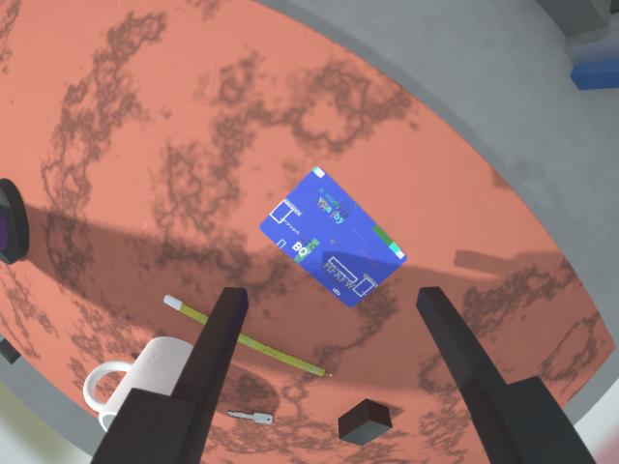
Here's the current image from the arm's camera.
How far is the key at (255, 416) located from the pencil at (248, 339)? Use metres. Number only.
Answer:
0.105
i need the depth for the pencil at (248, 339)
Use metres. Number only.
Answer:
0.199
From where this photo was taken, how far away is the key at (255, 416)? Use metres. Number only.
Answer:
0.233
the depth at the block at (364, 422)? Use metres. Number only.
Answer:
0.203
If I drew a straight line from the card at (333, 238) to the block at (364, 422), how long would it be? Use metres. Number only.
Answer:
0.167
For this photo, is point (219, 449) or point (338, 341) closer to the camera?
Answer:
point (338, 341)
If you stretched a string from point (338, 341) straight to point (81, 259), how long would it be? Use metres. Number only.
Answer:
0.228
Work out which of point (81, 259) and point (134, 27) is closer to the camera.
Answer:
point (134, 27)
